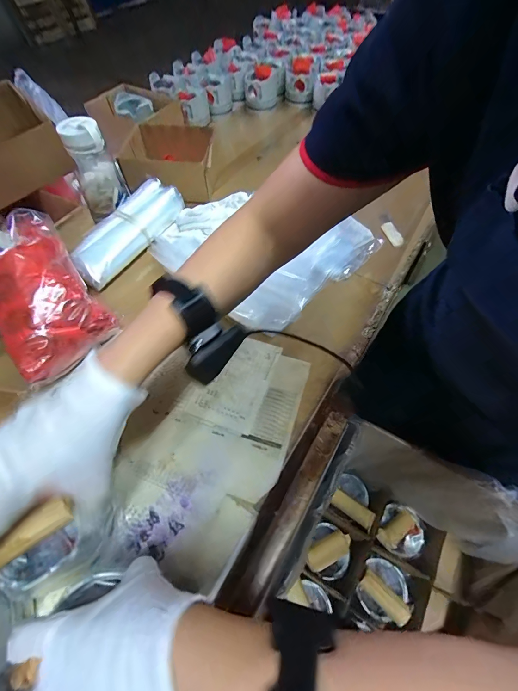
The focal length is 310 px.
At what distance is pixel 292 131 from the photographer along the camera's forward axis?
864mm

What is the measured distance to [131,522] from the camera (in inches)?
14.47

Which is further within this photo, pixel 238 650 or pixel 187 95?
pixel 187 95

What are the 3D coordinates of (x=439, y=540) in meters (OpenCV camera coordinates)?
(0.338, 0.366, 0.578)

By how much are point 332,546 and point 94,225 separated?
0.741m

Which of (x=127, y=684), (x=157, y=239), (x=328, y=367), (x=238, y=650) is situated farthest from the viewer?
(x=157, y=239)

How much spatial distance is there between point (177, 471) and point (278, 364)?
0.206m

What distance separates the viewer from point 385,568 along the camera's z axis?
0.592 m

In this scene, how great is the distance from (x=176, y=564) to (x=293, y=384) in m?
0.264

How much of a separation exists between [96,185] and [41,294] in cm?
37.8

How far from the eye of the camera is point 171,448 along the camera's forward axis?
1.356 ft

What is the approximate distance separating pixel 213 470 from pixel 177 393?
123 mm

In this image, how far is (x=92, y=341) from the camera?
465mm

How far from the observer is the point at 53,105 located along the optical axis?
0.652 meters

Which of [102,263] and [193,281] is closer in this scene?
[193,281]

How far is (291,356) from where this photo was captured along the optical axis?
1.590 ft

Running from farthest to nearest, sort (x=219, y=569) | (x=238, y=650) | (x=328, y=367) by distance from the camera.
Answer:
(x=328, y=367)
(x=219, y=569)
(x=238, y=650)

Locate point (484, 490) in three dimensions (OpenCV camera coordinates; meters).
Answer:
(0.330, 0.212, 0.453)

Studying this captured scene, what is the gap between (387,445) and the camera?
0.523 metres

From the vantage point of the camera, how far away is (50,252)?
0.458m

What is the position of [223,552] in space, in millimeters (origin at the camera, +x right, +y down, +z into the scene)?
(-40, 234, 349)

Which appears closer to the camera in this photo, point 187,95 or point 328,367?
point 328,367

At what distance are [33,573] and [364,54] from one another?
1.672 ft
